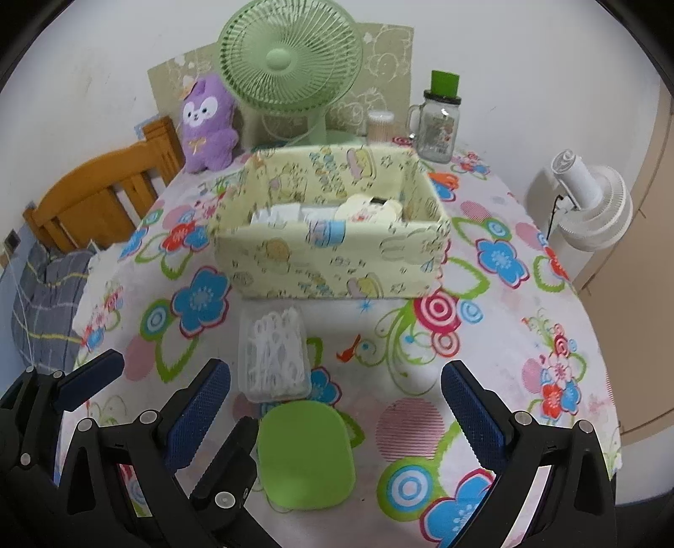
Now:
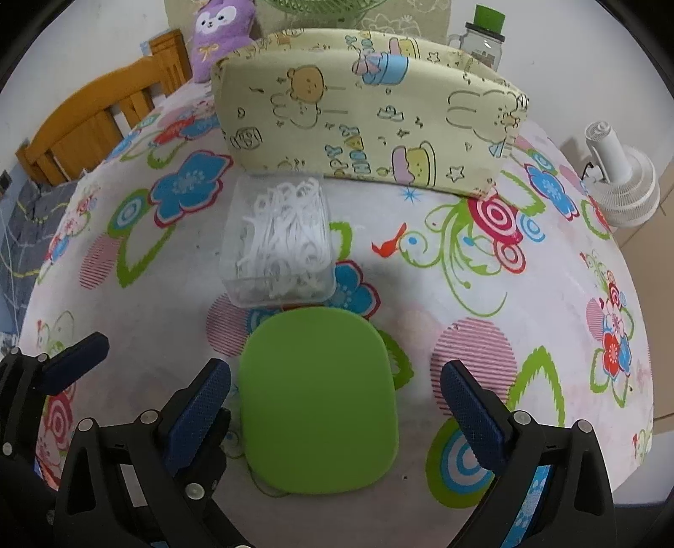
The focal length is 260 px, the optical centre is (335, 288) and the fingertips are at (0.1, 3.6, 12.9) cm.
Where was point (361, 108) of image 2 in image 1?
[318, 261]
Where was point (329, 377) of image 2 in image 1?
[310, 442]
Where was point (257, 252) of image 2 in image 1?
[260, 367]
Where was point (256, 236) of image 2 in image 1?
[258, 354]
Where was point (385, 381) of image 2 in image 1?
[344, 443]
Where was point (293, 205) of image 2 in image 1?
[280, 333]
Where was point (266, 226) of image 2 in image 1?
[264, 348]
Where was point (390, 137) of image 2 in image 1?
[343, 274]
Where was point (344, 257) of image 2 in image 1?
[317, 365]
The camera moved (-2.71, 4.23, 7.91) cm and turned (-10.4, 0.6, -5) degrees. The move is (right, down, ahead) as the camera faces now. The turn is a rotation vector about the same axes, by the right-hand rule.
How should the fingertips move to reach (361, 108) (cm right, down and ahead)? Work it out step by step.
Same point in image 1: (318, 261)
Lens distortion: too large to triangulate
Estimated depth ~ 12.2 cm
Right of the camera ~ 1.5 cm
Down from the camera ~ -10.3 cm
Offset = (right, down, depth) - fingertips = (1.5, -10.3, 12.2) - (0.1, 3.6, 12.9) = (1.4, -13.9, -0.7) cm
Would the fingertips close on that exact spot? no
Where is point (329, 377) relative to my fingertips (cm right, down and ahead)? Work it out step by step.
Same point in image 1: (310, 442)
Lens distortion: too large to triangulate
Estimated depth ~ 11.4 cm
Right of the camera = (x - centre x) * depth / focal length = (329 - 335) * 11.4 / 260 = -0.3 cm
Down from the camera = (y - centre y) * depth / focal length = (377 - 288) * 11.4 / 260 = 3.9 cm
Offset = (right, down, depth) - fingertips = (-0.3, 3.9, 11.4) - (0.1, 3.6, 12.9) = (-0.4, 0.3, -1.5) cm
Would the fingertips close on that exact spot? yes
